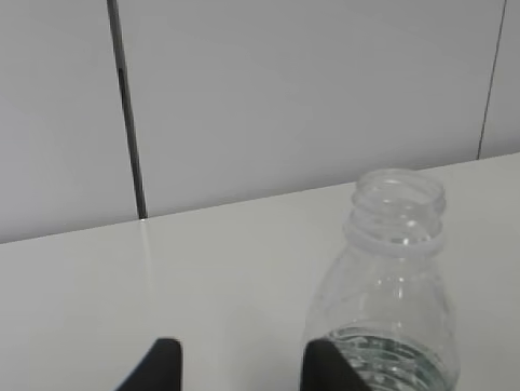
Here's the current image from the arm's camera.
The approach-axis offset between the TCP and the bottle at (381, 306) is 6 cm.
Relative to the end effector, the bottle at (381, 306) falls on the right.
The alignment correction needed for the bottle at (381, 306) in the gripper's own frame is 5 cm right and 2 cm down.
